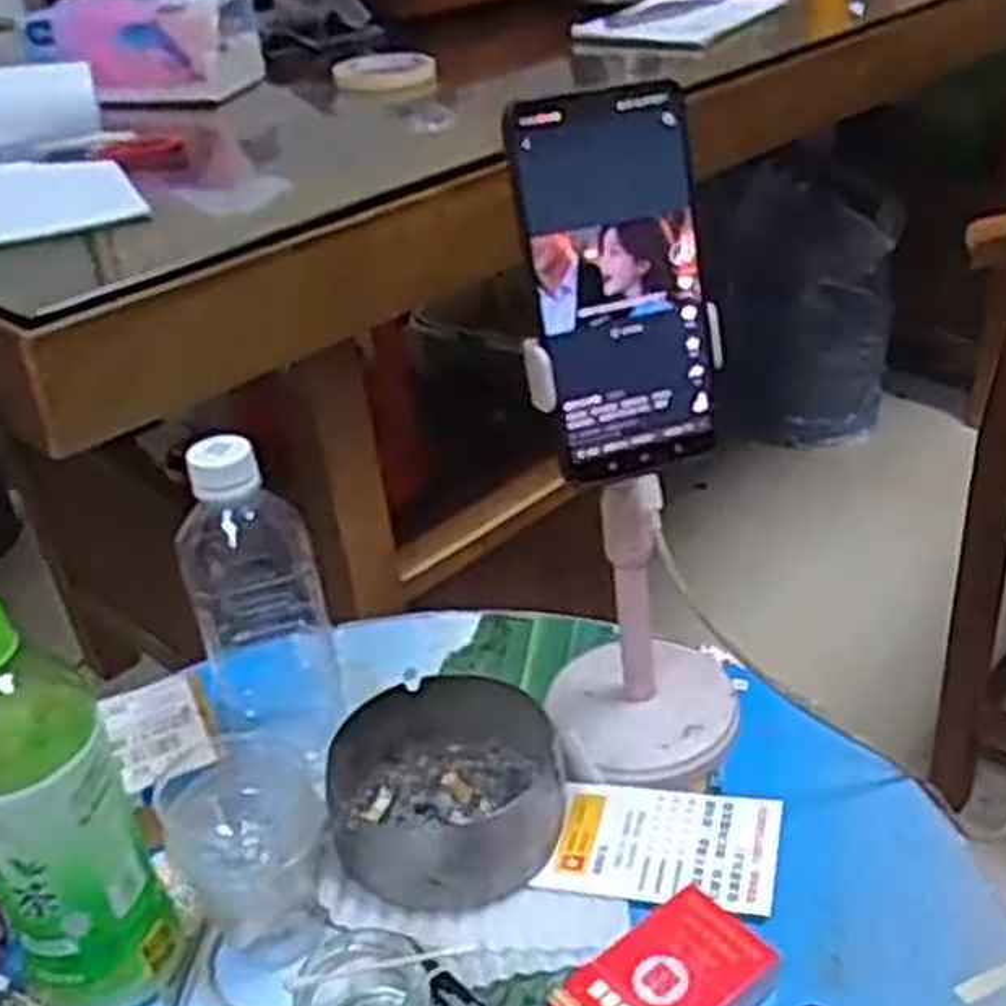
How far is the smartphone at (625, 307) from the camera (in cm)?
47.9
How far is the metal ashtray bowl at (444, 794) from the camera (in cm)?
58.0
